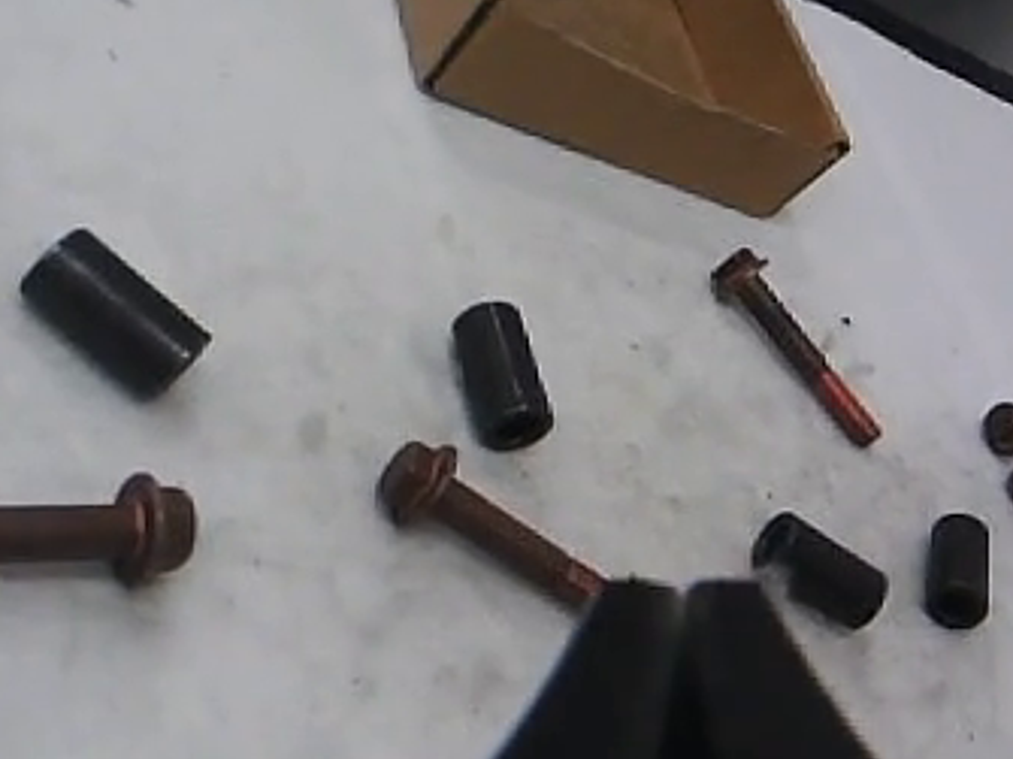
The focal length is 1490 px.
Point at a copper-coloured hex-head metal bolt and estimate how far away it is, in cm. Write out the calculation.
Location: (739, 285)
Edges: (724, 260), (879, 426)
Apparent size = √((879 - 724)² + (426 - 260)²) = 227 px
True size ≈ 7.2 cm
Distance = focal length × true size / apparent size = 1490 × 7.2 / 227 = 47.3 cm
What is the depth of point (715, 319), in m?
0.464
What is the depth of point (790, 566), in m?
0.387
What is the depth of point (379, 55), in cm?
43.7
